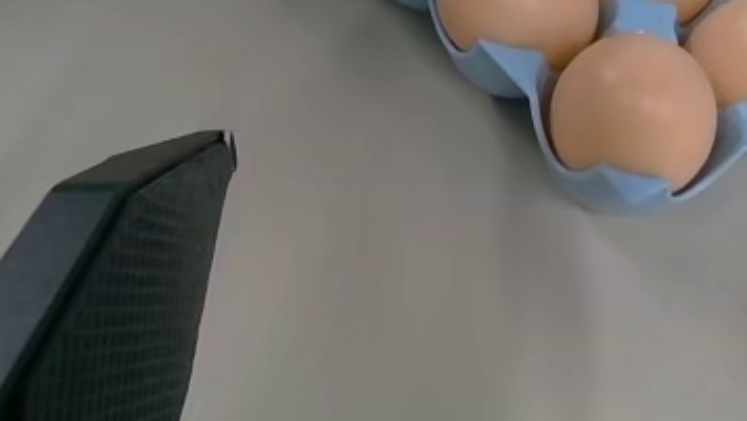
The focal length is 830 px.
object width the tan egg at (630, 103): 39 millimetres.
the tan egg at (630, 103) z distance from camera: 192 millimetres.
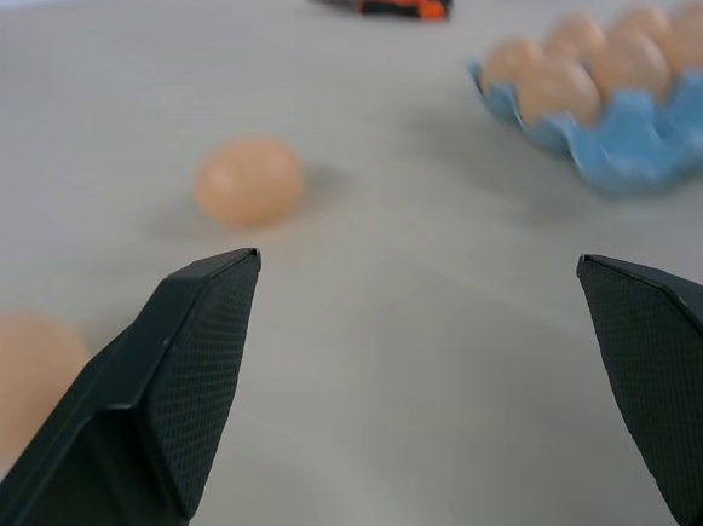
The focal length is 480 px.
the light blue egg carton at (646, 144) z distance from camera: 222 millimetres.
